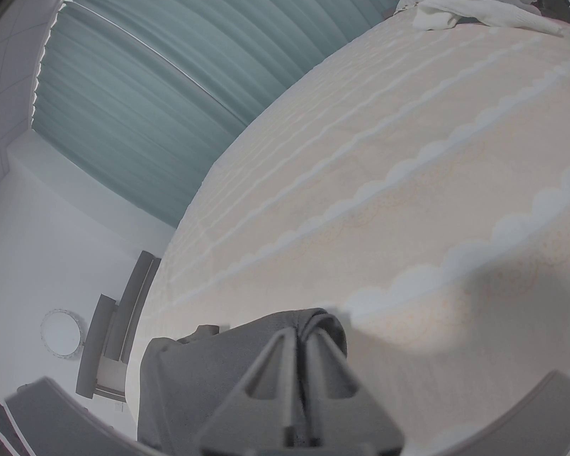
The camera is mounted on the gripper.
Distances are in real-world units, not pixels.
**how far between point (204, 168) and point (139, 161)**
Roughly 70.2 centimeters

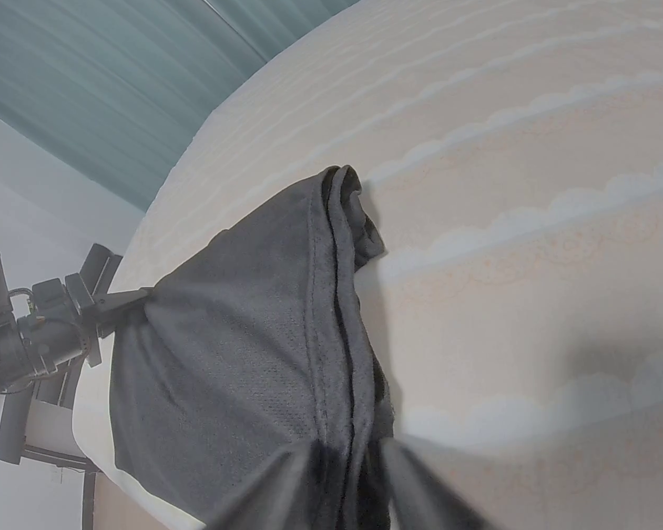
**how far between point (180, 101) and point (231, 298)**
Roughly 182.0 centimeters

